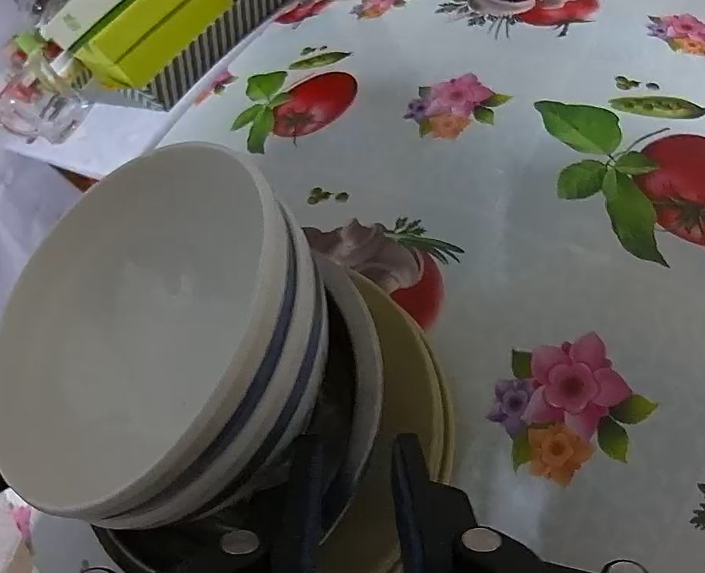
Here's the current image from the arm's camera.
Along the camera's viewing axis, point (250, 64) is 38.6cm out.
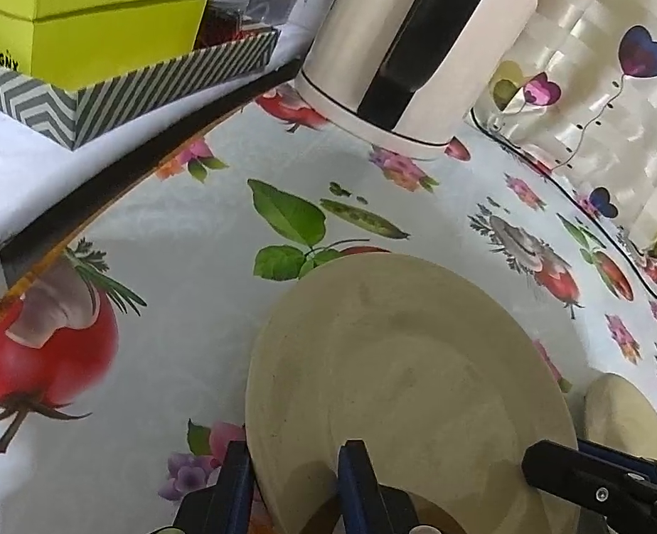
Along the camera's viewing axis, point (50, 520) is 9.6cm out.
